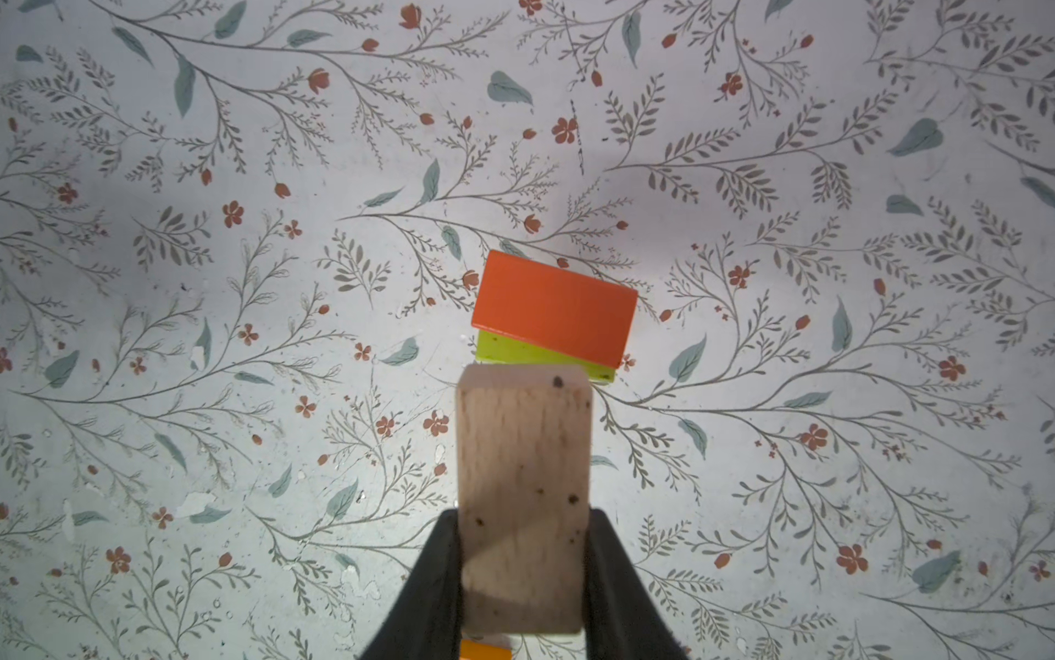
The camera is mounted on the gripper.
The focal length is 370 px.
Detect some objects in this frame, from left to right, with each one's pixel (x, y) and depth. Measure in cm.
1. yellow block: [492, 348], 15.5 cm
2. orange block: [589, 319], 13.8 cm

